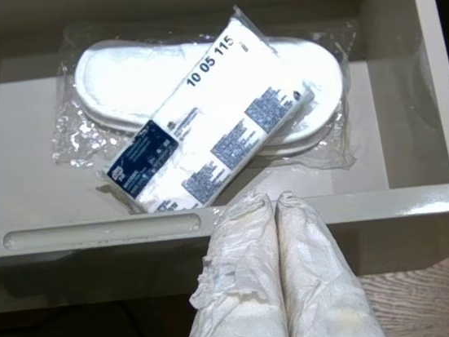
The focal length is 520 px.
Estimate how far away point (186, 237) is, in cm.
30.1
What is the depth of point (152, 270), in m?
0.356
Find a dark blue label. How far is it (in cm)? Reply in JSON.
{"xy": [151, 148], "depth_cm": 47.2}
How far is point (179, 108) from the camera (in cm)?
46.2
